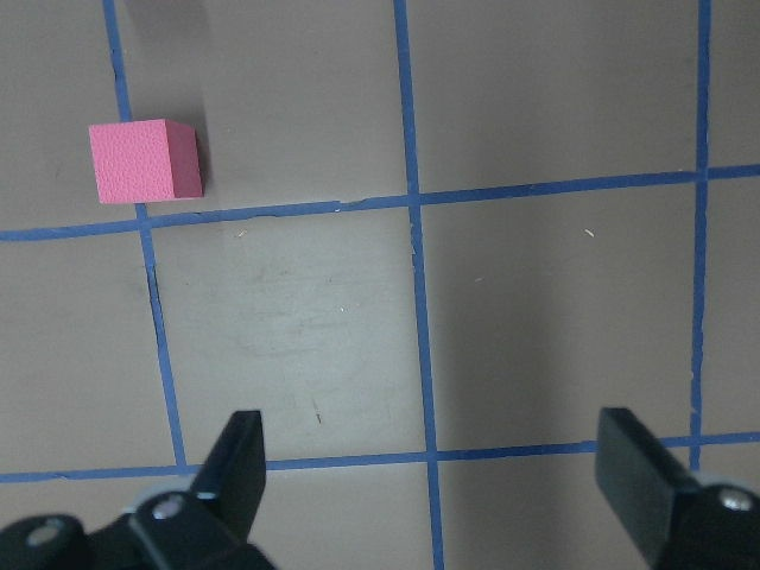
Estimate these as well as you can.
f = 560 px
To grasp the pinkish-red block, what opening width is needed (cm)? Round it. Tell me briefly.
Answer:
roughly 8 centimeters
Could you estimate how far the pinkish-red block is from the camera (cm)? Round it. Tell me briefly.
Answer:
About 43 centimeters from the camera.
